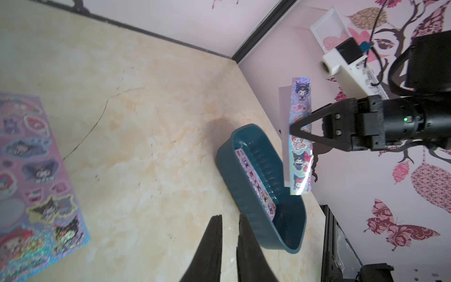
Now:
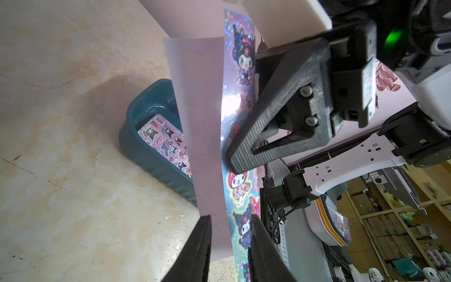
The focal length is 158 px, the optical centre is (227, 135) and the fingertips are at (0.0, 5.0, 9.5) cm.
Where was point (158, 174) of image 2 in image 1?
[233, 188]
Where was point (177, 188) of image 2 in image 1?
[243, 207]
